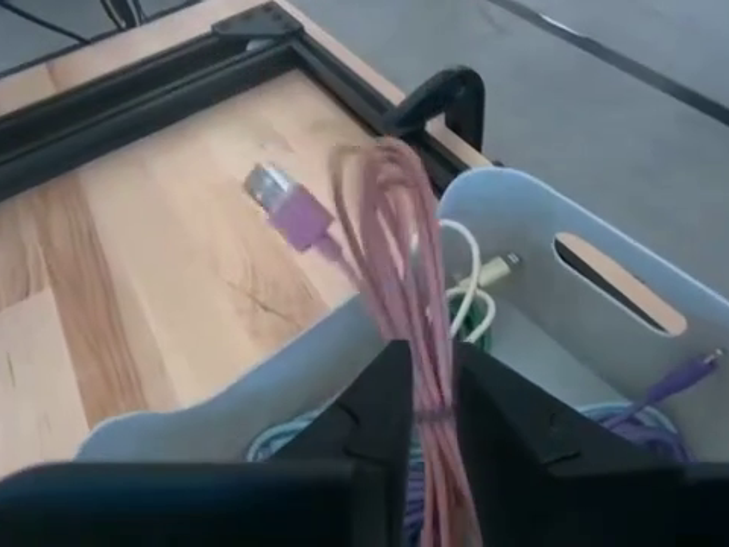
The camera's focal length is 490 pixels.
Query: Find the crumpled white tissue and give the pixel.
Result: Not visible.
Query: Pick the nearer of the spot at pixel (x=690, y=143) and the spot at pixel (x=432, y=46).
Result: The spot at pixel (x=690, y=143).
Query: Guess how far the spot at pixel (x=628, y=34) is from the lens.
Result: 181.9 centimeters.
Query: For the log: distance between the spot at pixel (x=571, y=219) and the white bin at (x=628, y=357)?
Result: 6.4 centimeters.
